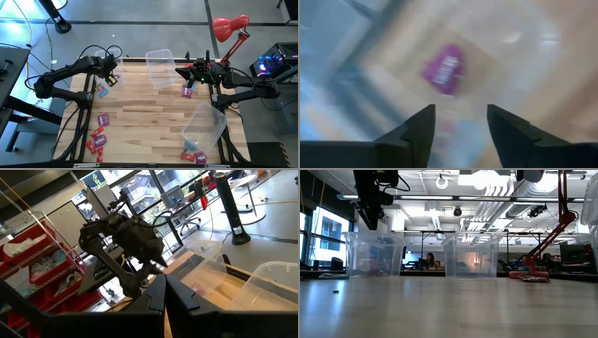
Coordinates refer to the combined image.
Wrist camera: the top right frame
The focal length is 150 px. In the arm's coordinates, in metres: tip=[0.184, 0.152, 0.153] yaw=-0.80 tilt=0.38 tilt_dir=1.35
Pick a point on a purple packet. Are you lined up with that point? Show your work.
Purple packet: at (443, 70)
Spot straight below the gripper: (475, 92)
Gap right in the picture ≈ -0.059 m
Gap up in the picture ≈ 0.040 m
Picture right, in the arm's axes = (cos(yaw), sin(yaw)) = (cos(-0.80), sin(-0.80)) = (0.697, -0.717)
Picture up, in the arm's axes = (-sin(yaw), cos(yaw)) = (0.717, 0.697)
Move = gap right × picture right + gap up × picture up = -0.059 × (0.697, -0.717) + 0.040 × (0.717, 0.697) = (-0.012, 0.070) m
Goal = tip + move = (0.184, 0.152) + (-0.012, 0.070) = (0.172, 0.222) m
Length of the move = √((-0.012)² + 0.070²) = 0.071 m
Lined up (within 0.02 m)? 0.071 ≥ 0.02, so no
